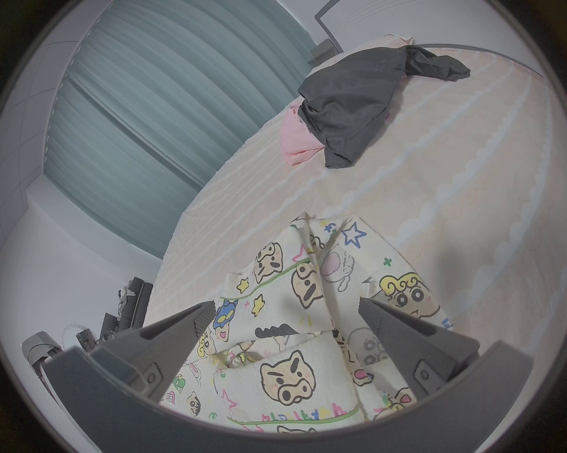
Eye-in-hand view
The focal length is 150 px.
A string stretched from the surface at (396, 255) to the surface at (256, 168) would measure 18.1 inches.
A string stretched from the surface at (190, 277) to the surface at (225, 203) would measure 10.3 inches.
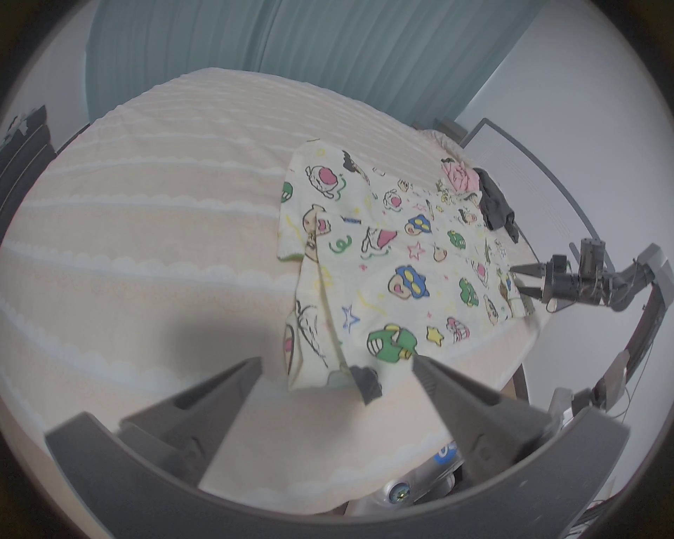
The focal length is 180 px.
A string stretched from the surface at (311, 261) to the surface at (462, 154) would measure 53.3 inches.
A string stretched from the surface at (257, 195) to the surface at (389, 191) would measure 8.8 inches.
